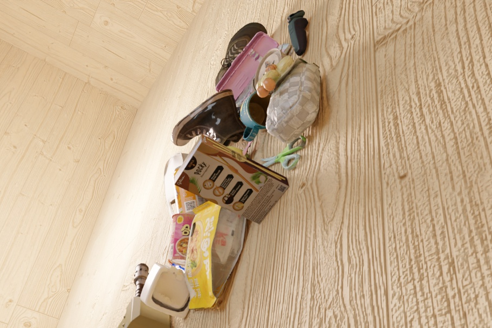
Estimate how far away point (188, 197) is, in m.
1.218
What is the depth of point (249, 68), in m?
1.256
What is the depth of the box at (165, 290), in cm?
109.3
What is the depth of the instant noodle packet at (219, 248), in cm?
103.0
